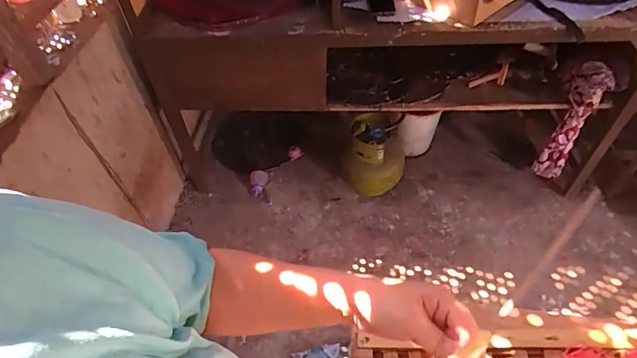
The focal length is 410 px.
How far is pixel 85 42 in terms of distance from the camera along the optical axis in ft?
3.59

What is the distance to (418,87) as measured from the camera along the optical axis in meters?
1.42

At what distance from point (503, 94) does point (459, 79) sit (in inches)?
6.10

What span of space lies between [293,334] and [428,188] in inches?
31.93

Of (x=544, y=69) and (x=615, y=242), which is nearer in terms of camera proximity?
(x=544, y=69)

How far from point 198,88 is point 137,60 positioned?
0.672ft

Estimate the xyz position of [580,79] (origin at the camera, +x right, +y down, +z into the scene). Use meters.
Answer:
(0.844, -0.321, 1.316)

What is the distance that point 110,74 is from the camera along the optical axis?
120.1 cm

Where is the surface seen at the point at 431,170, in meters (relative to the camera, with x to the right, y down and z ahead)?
(0.503, -0.036, 1.818)

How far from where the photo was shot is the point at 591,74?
1.30 meters

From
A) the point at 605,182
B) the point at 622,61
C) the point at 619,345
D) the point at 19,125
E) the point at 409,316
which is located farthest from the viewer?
the point at 605,182

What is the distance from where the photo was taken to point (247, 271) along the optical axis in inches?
15.70

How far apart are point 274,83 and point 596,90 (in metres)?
1.02

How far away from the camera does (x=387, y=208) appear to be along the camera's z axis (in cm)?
164.2

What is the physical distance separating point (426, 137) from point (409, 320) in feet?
4.87

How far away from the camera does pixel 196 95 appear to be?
4.382 feet

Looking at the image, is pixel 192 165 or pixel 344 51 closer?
pixel 344 51

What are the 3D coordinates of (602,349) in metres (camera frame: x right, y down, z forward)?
(0.378, 0.227, 0.544)

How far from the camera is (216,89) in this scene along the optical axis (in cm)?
130.1

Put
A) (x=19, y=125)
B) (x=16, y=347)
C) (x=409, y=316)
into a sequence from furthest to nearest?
(x=19, y=125)
(x=409, y=316)
(x=16, y=347)

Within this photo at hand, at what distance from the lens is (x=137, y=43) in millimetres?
1233

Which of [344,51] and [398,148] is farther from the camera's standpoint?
[398,148]

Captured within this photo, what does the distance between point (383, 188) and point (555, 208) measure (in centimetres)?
67.3
